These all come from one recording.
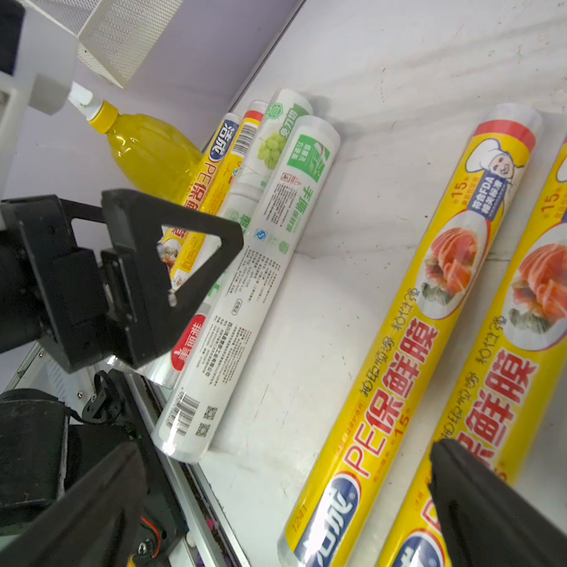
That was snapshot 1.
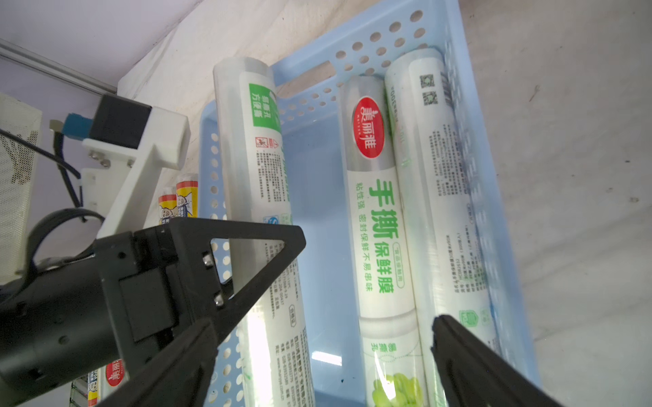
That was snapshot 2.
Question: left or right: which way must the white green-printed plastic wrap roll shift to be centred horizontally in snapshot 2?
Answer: Left

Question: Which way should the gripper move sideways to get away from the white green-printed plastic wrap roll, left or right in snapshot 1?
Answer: Right

